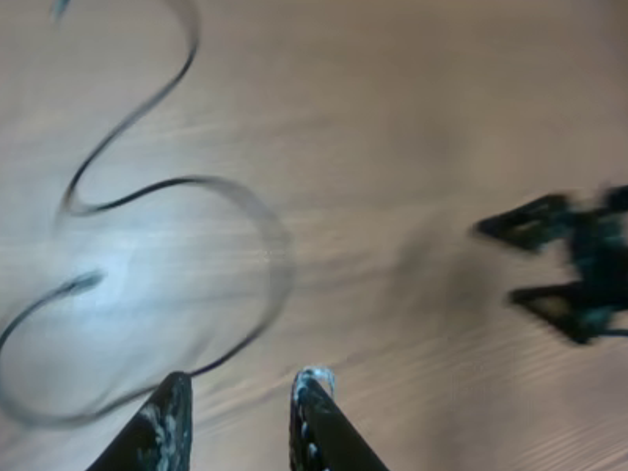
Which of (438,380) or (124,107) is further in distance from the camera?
(438,380)

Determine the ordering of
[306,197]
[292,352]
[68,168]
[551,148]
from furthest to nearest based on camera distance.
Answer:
[551,148] > [306,197] > [292,352] > [68,168]

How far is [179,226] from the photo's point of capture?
51.2 cm

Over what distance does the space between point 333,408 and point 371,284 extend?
54.2 cm

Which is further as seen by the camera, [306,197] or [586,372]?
[586,372]

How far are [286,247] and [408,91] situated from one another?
29.0 centimetres

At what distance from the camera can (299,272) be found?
1.875ft

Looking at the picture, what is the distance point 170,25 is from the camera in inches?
21.38

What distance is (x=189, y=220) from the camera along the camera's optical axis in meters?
0.518

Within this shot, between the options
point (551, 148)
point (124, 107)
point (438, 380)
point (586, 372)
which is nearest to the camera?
point (124, 107)

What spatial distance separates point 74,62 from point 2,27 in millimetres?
73

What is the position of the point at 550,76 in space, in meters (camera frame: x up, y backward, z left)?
(0.254, -0.853, -0.372)

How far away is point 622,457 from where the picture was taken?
0.777 metres

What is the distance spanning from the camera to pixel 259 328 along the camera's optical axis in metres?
0.538

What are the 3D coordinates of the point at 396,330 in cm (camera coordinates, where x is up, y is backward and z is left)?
(-11.2, -62.3, -9.5)

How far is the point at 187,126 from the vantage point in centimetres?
53.4

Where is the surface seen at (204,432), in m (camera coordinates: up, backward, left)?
(-0.192, -0.492, 0.107)

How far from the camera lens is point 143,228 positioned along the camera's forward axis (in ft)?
1.619

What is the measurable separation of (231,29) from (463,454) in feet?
1.884

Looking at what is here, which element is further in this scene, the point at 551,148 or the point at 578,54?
the point at 578,54

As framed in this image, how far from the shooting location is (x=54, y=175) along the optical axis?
45.9 centimetres

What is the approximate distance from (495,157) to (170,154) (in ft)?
1.543

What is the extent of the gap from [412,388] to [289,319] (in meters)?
0.177
